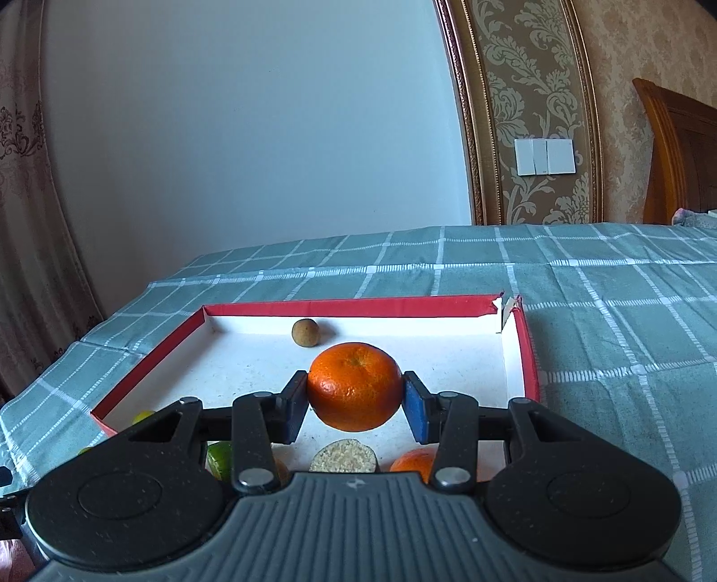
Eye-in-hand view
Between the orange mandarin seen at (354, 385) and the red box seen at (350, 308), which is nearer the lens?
The orange mandarin
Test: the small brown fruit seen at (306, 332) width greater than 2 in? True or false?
False
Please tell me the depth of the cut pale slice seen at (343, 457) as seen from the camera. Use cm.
15 cm
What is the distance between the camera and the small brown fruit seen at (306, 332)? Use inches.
11 in
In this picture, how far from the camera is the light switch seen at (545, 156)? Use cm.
66 cm
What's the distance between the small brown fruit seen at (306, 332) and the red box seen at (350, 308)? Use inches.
2 in
